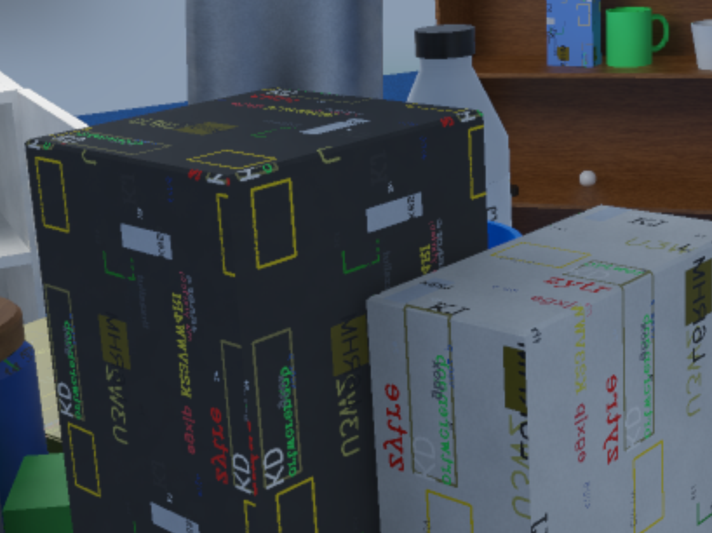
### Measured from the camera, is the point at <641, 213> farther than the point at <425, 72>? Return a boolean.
false

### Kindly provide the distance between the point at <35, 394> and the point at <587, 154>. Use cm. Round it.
The distance is about 218cm.

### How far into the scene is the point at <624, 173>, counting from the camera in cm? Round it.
Maybe 266cm.

